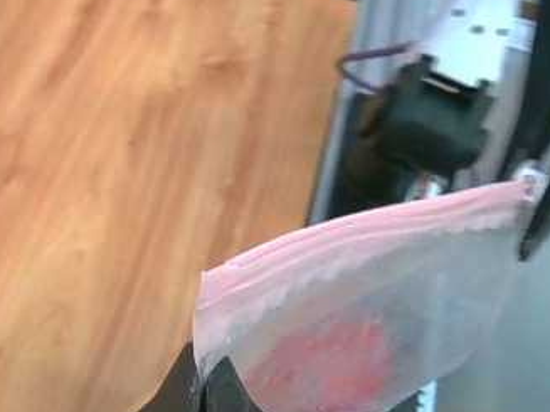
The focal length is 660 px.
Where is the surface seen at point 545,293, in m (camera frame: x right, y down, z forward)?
(0.248, 0.082, 0.625)

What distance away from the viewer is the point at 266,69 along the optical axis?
0.671 metres

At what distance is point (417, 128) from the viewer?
50.4 cm

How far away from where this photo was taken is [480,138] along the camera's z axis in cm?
51.2

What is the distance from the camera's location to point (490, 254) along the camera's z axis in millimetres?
216

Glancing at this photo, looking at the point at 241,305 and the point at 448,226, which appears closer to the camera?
the point at 241,305

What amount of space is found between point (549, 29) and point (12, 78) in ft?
1.610

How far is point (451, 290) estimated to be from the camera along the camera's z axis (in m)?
0.210

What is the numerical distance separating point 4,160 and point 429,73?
343mm

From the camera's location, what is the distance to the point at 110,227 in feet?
1.745

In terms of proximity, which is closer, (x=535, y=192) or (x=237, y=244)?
(x=535, y=192)

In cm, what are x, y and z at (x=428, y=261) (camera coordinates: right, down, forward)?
(4.3, 1.6, 19.1)

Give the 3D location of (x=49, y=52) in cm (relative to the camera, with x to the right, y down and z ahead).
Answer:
(-20.9, -14.2, 60.5)

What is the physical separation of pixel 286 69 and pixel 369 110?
0.548 feet

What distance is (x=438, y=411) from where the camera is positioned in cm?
53.1

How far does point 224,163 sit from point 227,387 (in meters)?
0.493

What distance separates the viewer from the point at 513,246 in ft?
0.736

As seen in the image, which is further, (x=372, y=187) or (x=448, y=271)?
(x=372, y=187)

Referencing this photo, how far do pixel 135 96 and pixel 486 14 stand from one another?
30.1cm

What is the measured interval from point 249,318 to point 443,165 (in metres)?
0.403

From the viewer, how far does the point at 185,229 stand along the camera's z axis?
55.2 centimetres

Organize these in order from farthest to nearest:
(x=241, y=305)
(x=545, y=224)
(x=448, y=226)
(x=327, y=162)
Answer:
(x=327, y=162), (x=545, y=224), (x=448, y=226), (x=241, y=305)

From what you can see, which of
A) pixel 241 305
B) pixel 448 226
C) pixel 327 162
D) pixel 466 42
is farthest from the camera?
pixel 327 162
